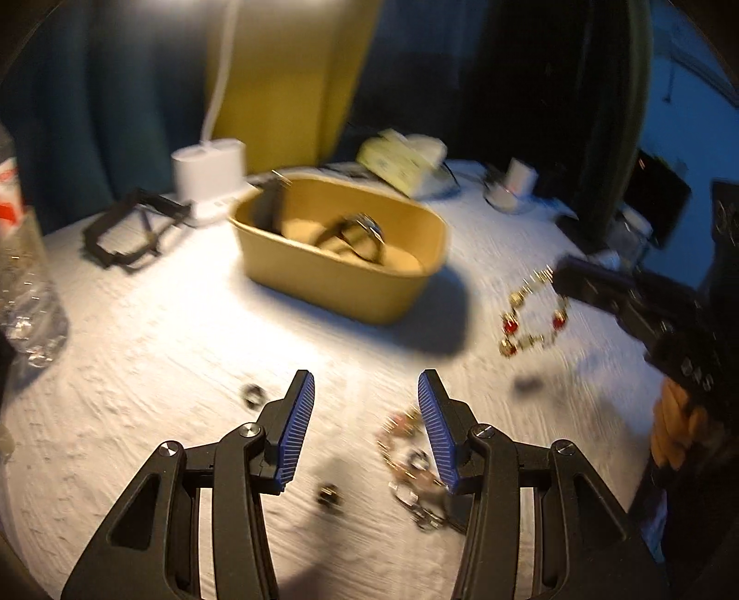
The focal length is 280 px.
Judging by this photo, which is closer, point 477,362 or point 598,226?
point 477,362

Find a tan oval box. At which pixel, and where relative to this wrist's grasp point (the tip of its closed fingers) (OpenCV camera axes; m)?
(342, 273), offset (-0.014, -0.052, 0.045)

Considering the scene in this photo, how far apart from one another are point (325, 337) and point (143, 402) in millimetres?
133

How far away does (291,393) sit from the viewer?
0.098 metres

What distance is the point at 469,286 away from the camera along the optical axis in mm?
260

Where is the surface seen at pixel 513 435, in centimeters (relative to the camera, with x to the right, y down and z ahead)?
(9.7, 8.9, 15.5)

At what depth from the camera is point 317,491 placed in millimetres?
120

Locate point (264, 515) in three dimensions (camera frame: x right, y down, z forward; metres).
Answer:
(-0.050, 0.106, 0.104)

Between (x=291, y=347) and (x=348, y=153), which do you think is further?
(x=348, y=153)

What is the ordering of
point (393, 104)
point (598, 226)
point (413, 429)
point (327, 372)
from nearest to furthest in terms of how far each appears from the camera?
point (413, 429) → point (327, 372) → point (393, 104) → point (598, 226)

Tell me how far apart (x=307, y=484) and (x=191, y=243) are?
0.244m

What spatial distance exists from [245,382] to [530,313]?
0.836 ft

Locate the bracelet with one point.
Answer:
[531,319]

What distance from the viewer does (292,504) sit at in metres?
0.112

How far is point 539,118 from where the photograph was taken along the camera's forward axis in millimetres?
636

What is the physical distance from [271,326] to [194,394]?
73 millimetres

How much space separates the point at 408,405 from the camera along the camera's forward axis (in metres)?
0.165

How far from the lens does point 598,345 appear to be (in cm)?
22.8

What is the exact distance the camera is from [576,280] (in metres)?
0.117
